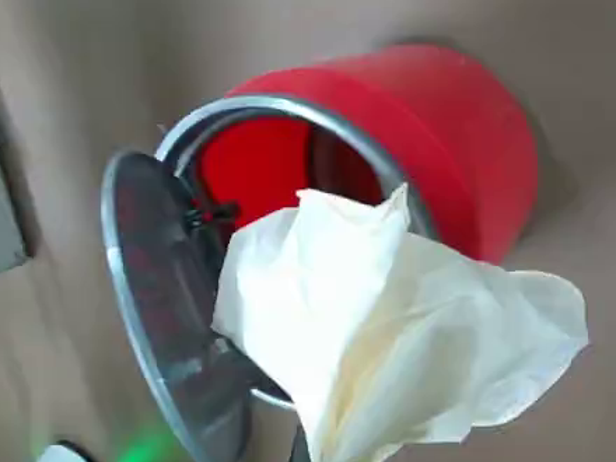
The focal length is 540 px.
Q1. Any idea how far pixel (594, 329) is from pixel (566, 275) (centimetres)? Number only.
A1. 4.9

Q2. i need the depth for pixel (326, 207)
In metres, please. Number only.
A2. 0.151

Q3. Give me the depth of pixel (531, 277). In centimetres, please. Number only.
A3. 15.4

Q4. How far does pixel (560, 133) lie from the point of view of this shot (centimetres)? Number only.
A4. 36.1

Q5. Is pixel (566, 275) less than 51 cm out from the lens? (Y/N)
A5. Y

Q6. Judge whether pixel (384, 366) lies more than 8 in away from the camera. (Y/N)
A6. N

